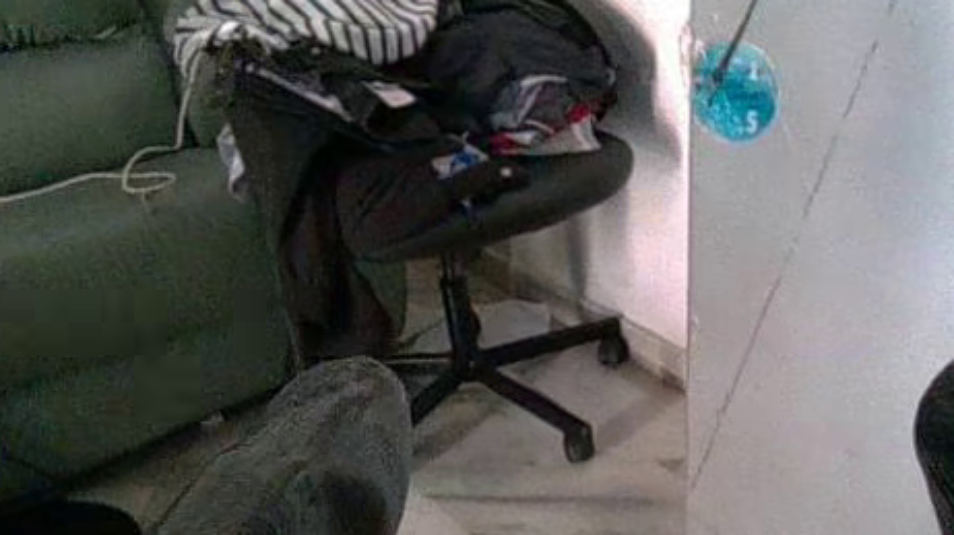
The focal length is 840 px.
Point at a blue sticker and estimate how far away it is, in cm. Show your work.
Pixel: (736, 93)
Endpoints: (736, 48), (736, 139)
Span in the image = 139 - 48 = 91 px
Real span ≈ 5.7 cm
Depth = focal length · real span / span in the image = 840 · 5.7 / 91 = 52.6 cm
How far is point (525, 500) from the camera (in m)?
1.240
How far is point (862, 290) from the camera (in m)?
0.534
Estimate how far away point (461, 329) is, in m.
1.388
